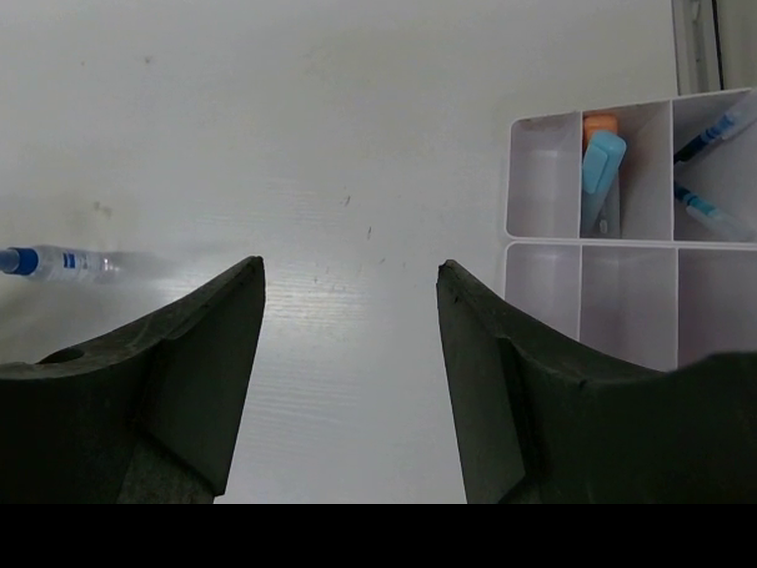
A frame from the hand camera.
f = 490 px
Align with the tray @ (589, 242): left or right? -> right
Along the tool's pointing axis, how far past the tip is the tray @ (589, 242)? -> 10.9 centimetres
